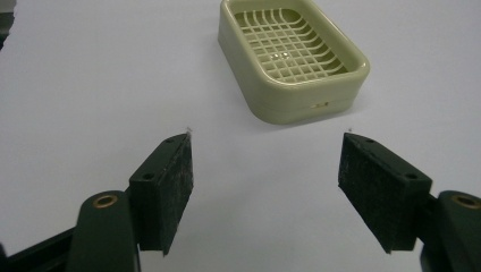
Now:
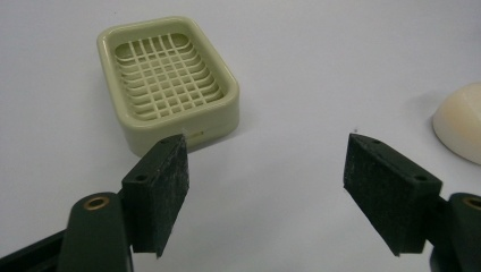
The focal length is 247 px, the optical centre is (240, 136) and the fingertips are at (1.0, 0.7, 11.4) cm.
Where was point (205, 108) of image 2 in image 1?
[337, 78]
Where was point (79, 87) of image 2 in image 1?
[195, 50]
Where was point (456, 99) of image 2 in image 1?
out of view
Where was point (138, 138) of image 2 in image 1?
[271, 100]
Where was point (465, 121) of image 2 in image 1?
out of view
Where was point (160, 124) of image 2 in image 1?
[299, 86]
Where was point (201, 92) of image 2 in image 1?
[321, 66]
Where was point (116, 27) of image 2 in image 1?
out of view
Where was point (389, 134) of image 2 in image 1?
out of view
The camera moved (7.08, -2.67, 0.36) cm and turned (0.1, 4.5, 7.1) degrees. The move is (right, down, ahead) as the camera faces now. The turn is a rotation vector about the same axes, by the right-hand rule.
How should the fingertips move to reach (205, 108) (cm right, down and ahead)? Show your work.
In image 1: (337, 78)
Lens distortion: small
Without the rotation = (337, 78) rotated by (-0.1, -4.5, -7.1) degrees = (308, 70)
Shift in x = 308 − 205 = 103 px
Pixels from centre = 308 − 240 = 68 px
Depth = (focal length × move right − pixels from centre × move ahead) ÷ shift = (247 × 7.08 − 68 × 0.36) ÷ 103 = (1748.76 − 24.48) ÷ 103 = 1724.28 ÷ 103 = 16.7 cm
Right of the camera = (x − centre x) × depth ÷ focal length = (205 − 240) × 16.7 ÷ 247 = -2.4 cm
Down from the camera = (y − centre y) × depth ÷ focal length = (108 − 136) × 16.7 ÷ 247 = -1.9 cm
Offset = (right, down, depth) − fingertips = (-2.4, -1.9, 16.7) − (1.0, 0.7, 11.4) = (-3.4, -2.6, 5.3) cm
Between the fingers? no
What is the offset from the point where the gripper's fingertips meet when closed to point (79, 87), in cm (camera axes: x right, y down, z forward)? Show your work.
In image 1: (195, 50)
Lens distortion: small
Without the rotation = (195, 50) rotated by (-0.1, -4.5, -7.1) degrees = (164, 56)
Shift in x = 164 − 79 = 85 px
Pixels from centre = 164 − 240 = -76 px
Depth = (focal length × move right − pixels from centre × move ahead) ÷ shift = (247 × 7.08 − (-76) × 0.36) ÷ 85 = (1748.76 − (-27.36)) ÷ 85 = 1776.12 ÷ 85 = 20.9 cm
Right of the camera = (x − centre x) × depth ÷ focal length = (79 − 240) × 20.9 ÷ 247 = -13.6 cm
Down from the camera = (y − centre y) × depth ÷ focal length = (87 − 136) × 20.9 ÷ 247 = -4.1 cm
Offset = (right, down, depth) − fingertips = (-13.6, -4.1, 20.9) − (1.0, 0.7, 11.4) = (-14.6, -4.8, 9.5) cm
Between the fingers? no
